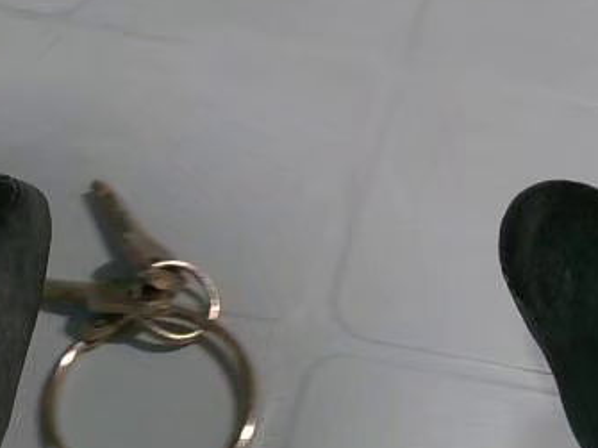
what depth is the keys located at [134, 291] at -> 161 mm.
What's the spatial distance between pixel [381, 388] and the keys located at [134, 291]? -> 57 mm.
Give the depth of pixel [454, 136] relative to the camera. -> 227 mm.
Is pixel [300, 359] or is pixel [2, 95] the farther one from the camera? -> Pixel [2, 95].
